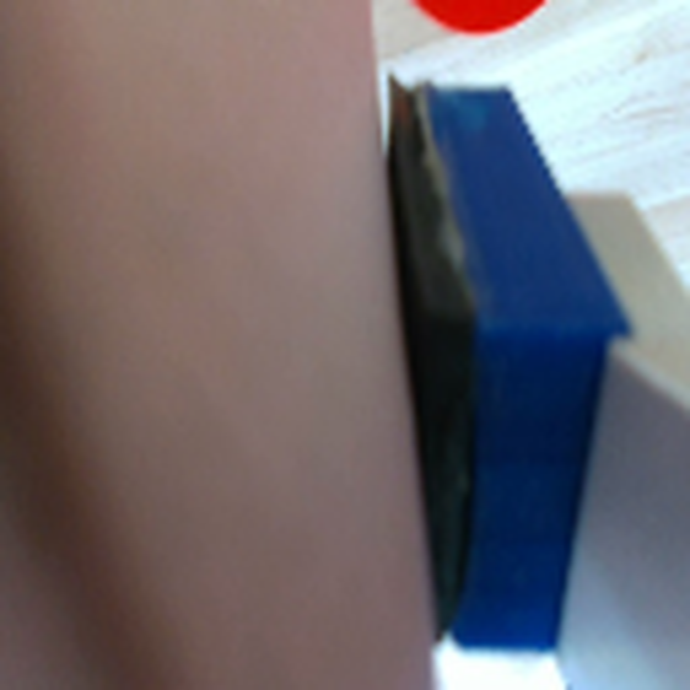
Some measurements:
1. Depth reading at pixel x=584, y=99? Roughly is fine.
39 cm.
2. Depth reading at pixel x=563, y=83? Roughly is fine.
39 cm.
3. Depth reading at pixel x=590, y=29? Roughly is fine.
38 cm.
